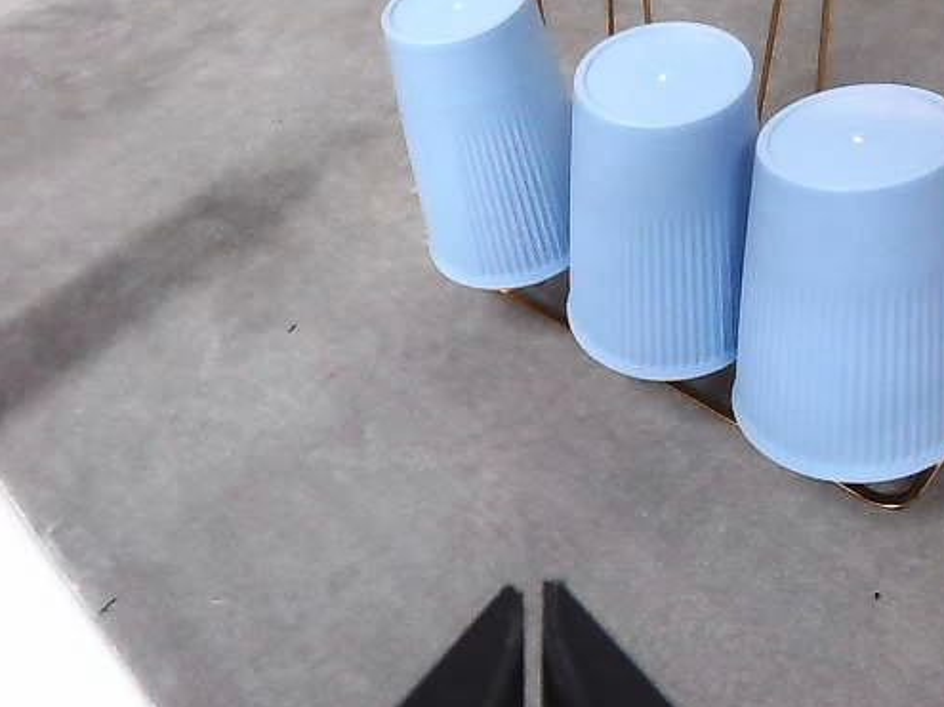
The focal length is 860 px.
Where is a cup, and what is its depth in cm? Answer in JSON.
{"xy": [853, 389], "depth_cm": 26.7}
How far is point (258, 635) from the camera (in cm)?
35.2
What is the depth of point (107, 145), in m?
0.574
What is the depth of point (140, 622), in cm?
36.6
